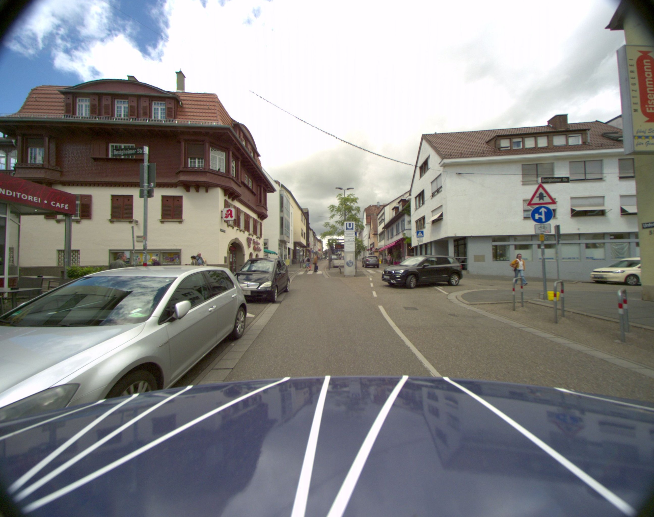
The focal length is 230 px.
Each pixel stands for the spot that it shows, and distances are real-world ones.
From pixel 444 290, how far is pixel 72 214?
49.0 ft

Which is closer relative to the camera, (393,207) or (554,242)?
(554,242)

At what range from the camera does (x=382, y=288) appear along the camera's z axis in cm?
1199

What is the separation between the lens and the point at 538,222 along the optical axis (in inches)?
291

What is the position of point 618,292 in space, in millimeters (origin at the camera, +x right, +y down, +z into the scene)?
(13661, 1484, 10830)

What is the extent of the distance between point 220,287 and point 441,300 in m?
8.08

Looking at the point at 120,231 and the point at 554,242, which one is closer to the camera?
the point at 120,231

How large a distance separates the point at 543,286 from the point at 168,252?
21.9 metres

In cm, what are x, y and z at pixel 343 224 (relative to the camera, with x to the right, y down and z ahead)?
(133, -321, 2018)

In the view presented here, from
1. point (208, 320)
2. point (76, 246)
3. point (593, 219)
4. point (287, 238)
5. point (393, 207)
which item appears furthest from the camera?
point (393, 207)

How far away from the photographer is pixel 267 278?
8.34 m

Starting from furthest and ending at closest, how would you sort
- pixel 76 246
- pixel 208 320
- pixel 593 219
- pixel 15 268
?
pixel 593 219 > pixel 76 246 > pixel 15 268 > pixel 208 320

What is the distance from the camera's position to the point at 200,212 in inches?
567

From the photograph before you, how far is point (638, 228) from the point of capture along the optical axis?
672cm

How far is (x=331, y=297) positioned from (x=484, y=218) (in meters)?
15.2

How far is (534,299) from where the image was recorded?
8216mm

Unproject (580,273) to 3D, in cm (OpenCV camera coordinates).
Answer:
(1878, 94, 1713)

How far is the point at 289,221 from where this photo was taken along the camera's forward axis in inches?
1330

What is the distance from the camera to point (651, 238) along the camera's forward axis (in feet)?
21.4

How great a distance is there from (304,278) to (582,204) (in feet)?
70.3

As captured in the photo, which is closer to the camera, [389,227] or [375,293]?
[375,293]

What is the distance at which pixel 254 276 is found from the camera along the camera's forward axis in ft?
28.1

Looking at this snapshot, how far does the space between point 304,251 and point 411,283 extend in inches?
1849
